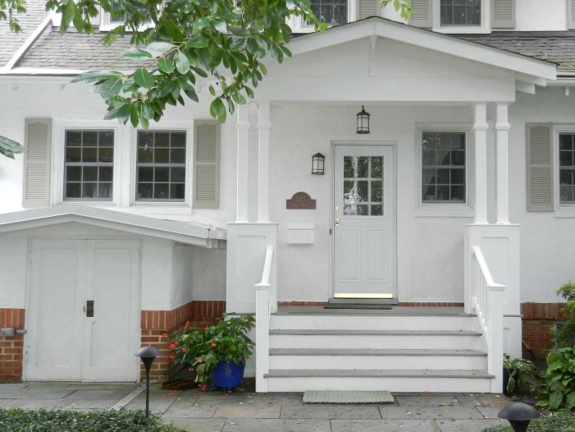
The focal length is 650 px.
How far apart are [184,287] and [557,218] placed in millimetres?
5475

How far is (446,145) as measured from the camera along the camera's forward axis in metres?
9.71

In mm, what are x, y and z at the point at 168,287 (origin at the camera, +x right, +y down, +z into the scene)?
(-1496, 905, 8281)

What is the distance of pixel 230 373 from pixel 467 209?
14.2ft

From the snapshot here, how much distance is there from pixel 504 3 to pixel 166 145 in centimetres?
575

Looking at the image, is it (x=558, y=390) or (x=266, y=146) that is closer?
(x=558, y=390)

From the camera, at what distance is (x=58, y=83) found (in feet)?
31.8

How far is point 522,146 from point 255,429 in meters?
5.90

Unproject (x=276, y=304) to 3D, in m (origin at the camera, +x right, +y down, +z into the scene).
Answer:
(-0.14, 1.19, 8.78)

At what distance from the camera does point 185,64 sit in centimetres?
416

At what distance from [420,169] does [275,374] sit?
3945 mm

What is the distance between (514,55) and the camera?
25.7 ft

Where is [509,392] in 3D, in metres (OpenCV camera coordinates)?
(2.58, 2.05, 7.40)

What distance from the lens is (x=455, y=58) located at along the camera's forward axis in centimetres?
812

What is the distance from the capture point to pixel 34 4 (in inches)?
458

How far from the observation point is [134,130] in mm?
9913

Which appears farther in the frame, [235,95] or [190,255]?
[190,255]

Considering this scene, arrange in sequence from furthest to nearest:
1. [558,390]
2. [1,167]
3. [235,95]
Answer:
[1,167] → [558,390] → [235,95]

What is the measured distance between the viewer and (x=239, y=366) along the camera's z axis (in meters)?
7.58

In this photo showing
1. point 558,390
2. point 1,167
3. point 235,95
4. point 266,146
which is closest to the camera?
point 235,95

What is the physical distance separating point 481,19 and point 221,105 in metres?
6.78

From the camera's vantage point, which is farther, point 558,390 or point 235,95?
point 558,390

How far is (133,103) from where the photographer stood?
4.31 metres
